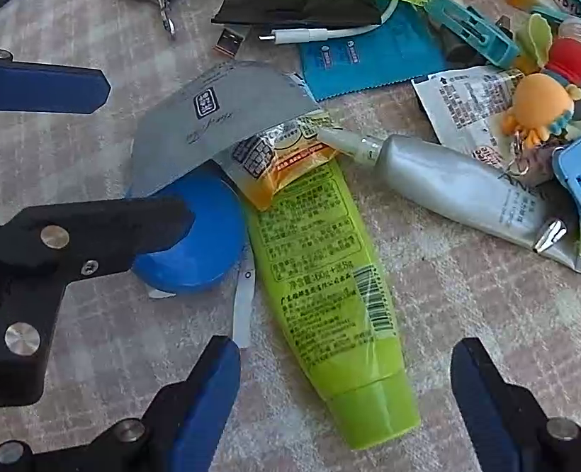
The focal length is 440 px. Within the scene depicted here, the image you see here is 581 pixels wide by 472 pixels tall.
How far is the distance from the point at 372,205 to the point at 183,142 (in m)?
0.08

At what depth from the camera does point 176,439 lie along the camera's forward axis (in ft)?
0.26

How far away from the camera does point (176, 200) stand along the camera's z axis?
123mm

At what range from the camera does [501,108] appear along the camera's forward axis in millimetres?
161

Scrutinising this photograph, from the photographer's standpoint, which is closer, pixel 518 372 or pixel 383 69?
pixel 518 372

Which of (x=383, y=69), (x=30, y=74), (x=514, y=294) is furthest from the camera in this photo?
(x=383, y=69)

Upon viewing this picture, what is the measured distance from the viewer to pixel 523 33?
0.16 meters

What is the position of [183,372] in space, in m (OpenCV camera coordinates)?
(-0.043, 0.054, 0.164)

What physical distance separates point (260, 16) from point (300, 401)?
171mm

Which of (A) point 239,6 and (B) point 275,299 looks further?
(A) point 239,6

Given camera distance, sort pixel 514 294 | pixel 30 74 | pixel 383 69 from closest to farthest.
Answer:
pixel 30 74
pixel 514 294
pixel 383 69

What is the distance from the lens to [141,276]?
155 mm

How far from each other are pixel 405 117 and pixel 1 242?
0.16 metres

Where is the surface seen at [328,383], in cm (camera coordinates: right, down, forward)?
(1.2, 4.8, 13.6)

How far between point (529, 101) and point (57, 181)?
8.62 inches

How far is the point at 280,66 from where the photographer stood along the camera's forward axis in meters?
0.20

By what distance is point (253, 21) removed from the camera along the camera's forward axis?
190 mm

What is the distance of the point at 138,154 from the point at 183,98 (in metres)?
0.03

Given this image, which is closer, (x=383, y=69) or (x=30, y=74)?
(x=30, y=74)

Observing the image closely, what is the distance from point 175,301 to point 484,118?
0.481 feet

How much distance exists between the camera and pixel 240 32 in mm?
203

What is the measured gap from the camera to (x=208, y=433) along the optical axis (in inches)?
3.65

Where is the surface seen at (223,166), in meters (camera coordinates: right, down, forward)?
(-0.027, -0.028, 0.172)
